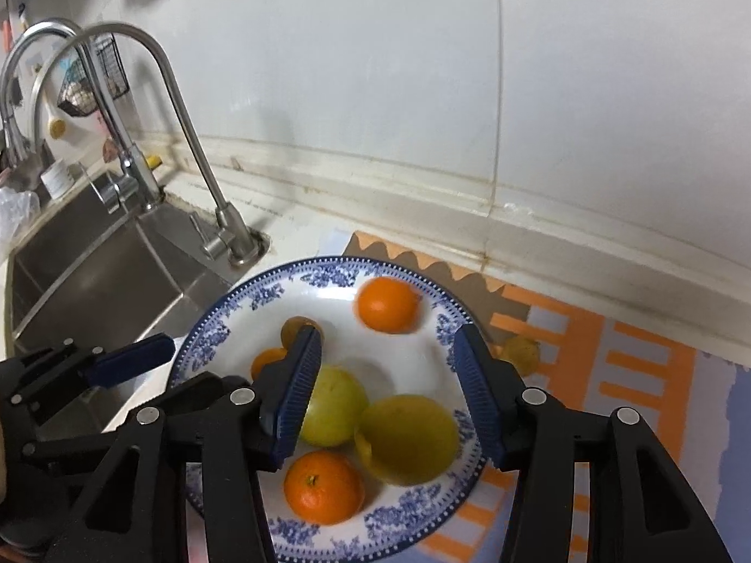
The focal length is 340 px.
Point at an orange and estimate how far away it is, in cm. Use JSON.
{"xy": [386, 304], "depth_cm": 20.6}
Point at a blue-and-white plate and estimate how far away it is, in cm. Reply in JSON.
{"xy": [230, 325], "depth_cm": 22.7}
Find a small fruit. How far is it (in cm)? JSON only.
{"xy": [521, 352], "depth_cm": 17.6}
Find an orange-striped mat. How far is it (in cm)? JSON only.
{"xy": [628, 358], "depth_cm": 17.3}
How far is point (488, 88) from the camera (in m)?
0.19
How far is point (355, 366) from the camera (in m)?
0.20
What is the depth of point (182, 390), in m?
0.12
